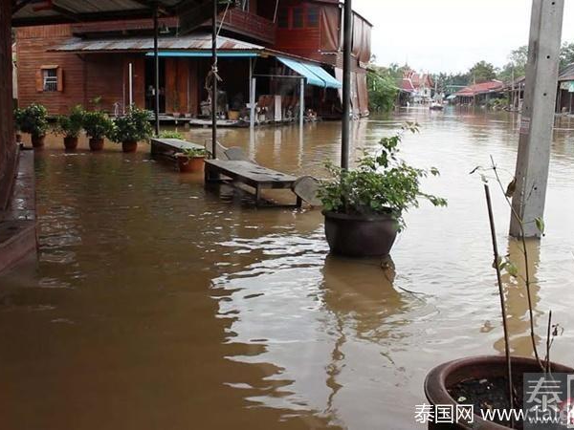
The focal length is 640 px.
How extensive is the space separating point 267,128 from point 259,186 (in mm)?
18440

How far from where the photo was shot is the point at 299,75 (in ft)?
91.6

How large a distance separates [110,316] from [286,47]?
30.7 metres

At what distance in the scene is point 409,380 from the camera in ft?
12.3

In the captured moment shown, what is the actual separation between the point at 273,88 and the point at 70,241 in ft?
85.9

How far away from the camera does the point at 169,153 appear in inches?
600

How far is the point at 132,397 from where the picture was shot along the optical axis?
134 inches

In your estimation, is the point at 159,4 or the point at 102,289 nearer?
the point at 102,289

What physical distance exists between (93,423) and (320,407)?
1157 mm

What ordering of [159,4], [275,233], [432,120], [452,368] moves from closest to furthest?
[452,368]
[275,233]
[159,4]
[432,120]

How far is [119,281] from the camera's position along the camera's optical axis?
5.48m

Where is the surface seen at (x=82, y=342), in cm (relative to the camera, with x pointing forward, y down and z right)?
(412, 83, -132)

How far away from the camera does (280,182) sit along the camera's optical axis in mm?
8846

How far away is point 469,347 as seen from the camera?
4.27 meters

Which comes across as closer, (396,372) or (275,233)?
(396,372)

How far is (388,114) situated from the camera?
164 feet

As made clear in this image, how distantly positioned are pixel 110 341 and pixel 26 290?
53.6 inches

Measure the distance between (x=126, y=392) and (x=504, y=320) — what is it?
202 centimetres

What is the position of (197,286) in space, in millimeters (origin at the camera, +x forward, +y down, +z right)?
(5422, 605, -759)

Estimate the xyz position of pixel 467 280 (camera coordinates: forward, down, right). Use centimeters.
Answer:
(584, 59, 162)

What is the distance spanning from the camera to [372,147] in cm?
1907

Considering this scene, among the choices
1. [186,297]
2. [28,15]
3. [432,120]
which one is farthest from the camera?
[432,120]

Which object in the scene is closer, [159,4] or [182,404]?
[182,404]
